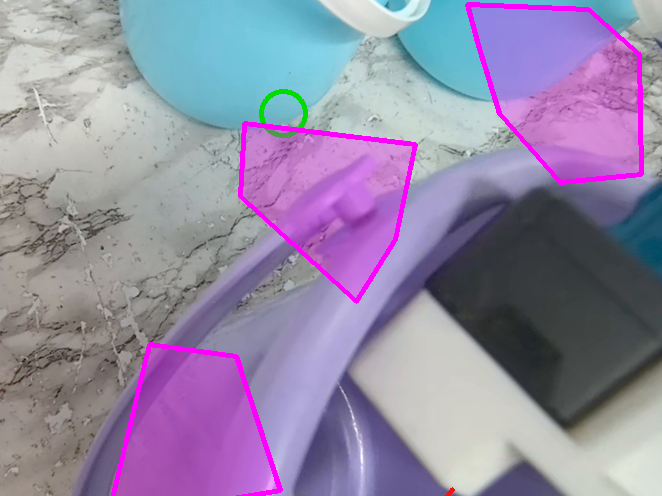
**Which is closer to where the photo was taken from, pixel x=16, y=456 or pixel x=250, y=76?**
pixel x=16, y=456

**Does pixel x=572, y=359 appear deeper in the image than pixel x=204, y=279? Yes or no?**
No.

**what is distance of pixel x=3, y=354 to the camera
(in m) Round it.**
0.23

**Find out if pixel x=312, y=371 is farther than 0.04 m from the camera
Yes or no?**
Yes.

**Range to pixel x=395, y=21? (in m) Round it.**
0.25

